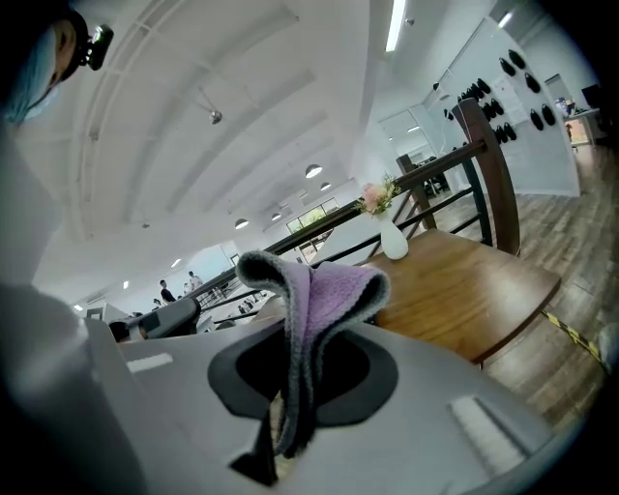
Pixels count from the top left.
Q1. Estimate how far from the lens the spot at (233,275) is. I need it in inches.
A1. 45.7in.

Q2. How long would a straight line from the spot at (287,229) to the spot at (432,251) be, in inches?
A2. 239.7in.

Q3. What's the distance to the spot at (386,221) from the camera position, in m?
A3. 0.611m.

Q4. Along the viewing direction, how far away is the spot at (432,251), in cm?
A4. 49.9cm.

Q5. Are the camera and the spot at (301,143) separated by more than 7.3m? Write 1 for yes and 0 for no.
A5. 0

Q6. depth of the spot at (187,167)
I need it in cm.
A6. 304.2cm.

